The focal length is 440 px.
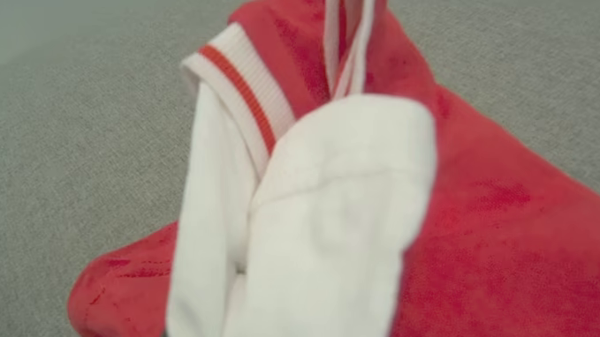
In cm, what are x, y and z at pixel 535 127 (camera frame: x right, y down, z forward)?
(11.0, -1.9, 22.7)

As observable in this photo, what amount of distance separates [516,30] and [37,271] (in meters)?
0.315

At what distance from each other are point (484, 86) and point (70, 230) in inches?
9.19

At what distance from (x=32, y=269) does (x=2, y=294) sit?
1.9 centimetres

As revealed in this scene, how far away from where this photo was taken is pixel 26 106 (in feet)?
1.018

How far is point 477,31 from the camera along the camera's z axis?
306 millimetres

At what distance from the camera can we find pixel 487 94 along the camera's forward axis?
9.83 inches

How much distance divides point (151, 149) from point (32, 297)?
0.337ft

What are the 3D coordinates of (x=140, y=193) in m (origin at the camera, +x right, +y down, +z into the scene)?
(-0.084, 0.013, 0.223)

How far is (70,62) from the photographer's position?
350mm

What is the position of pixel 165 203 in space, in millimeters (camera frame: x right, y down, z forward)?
(-68, 17, 215)

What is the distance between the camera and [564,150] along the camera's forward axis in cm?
21.3

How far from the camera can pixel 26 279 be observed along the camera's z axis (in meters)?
0.196

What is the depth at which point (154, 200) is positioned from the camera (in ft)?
0.716

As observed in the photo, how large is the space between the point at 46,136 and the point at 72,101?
0.127 feet

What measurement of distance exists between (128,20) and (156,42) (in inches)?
2.82

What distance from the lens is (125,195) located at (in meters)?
0.225

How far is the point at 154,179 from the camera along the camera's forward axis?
22.9 cm
